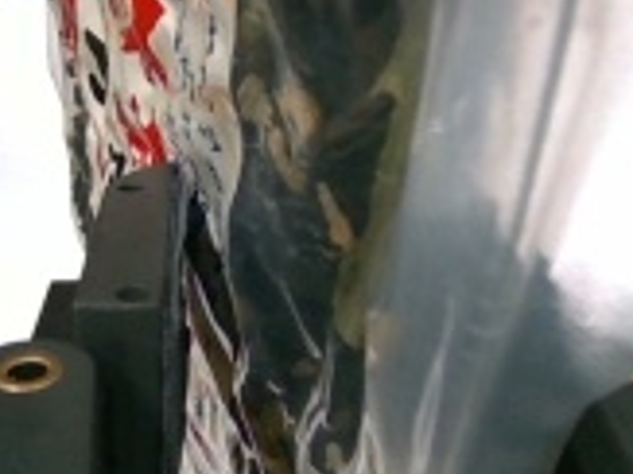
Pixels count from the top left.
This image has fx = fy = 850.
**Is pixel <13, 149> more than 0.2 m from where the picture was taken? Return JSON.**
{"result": true}

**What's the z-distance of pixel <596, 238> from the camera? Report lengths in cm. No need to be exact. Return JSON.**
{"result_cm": 7}

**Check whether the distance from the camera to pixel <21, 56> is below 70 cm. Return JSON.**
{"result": true}

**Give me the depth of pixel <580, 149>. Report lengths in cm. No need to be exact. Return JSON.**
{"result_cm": 6}

